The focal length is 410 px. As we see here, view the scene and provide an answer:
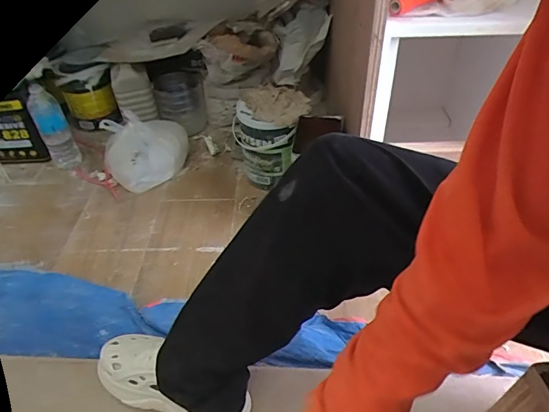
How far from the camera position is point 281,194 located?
1.702 feet

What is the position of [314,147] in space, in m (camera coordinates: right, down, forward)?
(0.045, -0.068, 0.472)

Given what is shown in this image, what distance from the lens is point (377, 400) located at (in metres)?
0.299

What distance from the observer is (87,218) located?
1.077 m

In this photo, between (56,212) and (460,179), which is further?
(56,212)

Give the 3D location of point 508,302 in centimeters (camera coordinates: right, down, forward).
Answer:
(16.4, 6.7, 28.8)

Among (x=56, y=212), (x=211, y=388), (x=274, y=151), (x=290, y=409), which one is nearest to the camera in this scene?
(x=211, y=388)

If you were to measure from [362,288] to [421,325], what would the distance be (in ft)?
0.817

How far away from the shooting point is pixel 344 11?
3.704ft

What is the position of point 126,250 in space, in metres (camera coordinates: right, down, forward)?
(-0.359, 0.107, 0.993)

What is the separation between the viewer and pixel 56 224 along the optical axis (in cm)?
108.8

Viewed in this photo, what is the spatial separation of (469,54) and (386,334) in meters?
1.191

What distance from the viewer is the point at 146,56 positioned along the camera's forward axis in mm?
1264

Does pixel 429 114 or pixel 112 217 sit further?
pixel 429 114

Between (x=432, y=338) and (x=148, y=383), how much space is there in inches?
19.90

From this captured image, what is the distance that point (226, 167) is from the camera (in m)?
1.226

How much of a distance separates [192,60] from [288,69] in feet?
1.153

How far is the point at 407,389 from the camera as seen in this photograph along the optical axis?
0.975ft

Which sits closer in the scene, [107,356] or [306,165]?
[306,165]

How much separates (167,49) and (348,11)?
576mm

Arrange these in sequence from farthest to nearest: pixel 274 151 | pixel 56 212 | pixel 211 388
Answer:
pixel 56 212 > pixel 274 151 > pixel 211 388

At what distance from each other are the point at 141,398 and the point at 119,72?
99.0 cm

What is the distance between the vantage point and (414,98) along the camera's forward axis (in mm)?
1226
